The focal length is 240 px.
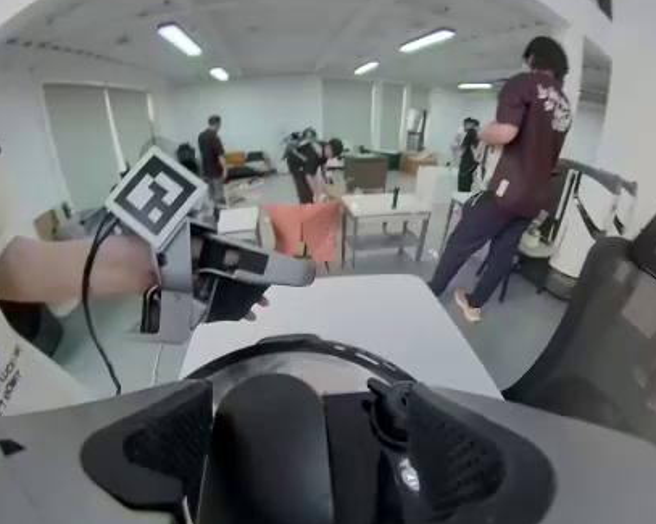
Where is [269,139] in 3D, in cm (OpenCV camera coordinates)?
(-131.6, -285.4, 520.5)

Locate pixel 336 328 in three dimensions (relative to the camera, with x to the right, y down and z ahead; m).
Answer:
(0.018, 0.141, 0.511)

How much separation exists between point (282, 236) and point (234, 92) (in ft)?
15.517

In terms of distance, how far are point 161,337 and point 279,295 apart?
448 mm

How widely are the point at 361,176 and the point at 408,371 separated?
14.309 ft

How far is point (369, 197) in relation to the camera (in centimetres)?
220.9

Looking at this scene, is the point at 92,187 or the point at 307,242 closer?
the point at 307,242

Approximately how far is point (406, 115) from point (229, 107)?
13.803ft

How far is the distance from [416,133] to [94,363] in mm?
7102

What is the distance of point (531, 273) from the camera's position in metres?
1.842

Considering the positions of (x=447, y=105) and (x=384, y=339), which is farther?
(x=447, y=105)

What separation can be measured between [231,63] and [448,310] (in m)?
5.297

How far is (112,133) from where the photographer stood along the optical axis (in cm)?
278.4

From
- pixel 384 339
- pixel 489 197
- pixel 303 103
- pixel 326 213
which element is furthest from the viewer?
pixel 303 103

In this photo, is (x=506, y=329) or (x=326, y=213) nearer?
(x=506, y=329)

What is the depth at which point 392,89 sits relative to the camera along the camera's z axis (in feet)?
16.662

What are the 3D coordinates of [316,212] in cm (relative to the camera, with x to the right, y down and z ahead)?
(-8.7, -40.0, 192.2)

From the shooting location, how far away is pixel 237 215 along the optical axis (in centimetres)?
182.0

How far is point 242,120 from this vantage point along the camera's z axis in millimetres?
4910

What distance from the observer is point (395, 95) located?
16.935 feet

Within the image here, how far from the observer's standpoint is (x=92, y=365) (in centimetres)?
116.9

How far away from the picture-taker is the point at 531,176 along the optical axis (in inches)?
37.41

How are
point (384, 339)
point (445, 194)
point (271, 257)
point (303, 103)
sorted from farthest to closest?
point (303, 103), point (445, 194), point (384, 339), point (271, 257)
